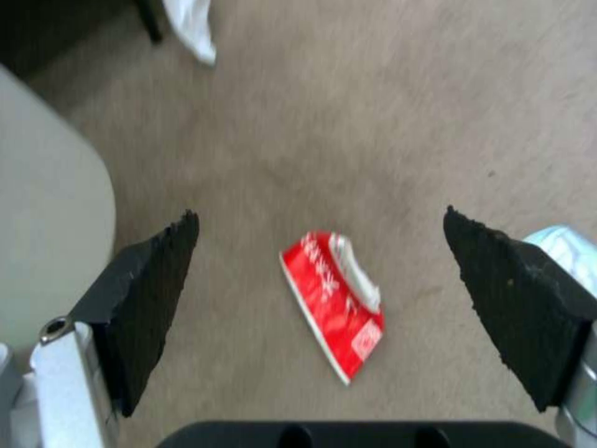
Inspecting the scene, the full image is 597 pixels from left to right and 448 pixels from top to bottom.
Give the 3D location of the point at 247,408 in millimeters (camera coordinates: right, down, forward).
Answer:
(-68, 181, 393)

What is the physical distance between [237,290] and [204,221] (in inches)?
4.12

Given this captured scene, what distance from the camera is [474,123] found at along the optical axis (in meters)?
0.526

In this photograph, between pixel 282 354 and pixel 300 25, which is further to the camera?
pixel 300 25

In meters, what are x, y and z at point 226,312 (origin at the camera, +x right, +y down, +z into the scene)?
(-0.107, 0.096, 0.436)

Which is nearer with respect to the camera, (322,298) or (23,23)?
(322,298)

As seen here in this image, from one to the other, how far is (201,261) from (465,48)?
570 mm

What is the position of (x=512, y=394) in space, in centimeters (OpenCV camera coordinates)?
(27.0, 16.3, 38.4)

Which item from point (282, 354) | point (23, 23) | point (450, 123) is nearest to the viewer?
point (282, 354)

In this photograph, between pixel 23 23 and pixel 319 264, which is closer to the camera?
pixel 319 264

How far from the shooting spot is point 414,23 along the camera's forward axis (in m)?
0.613

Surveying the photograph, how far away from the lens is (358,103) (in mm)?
551

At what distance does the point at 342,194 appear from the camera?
19.31 inches

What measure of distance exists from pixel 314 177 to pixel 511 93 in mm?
379

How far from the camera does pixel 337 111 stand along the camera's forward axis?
54.6 cm

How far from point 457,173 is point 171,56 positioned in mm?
560

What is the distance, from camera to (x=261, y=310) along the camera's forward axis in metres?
0.435

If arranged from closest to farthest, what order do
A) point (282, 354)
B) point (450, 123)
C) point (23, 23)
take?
point (282, 354), point (450, 123), point (23, 23)

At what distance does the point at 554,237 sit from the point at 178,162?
1.933 feet

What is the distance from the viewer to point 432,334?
0.413m

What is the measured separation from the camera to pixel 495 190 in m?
0.481

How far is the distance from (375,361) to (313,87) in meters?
0.375

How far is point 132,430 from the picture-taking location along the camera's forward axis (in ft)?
1.273
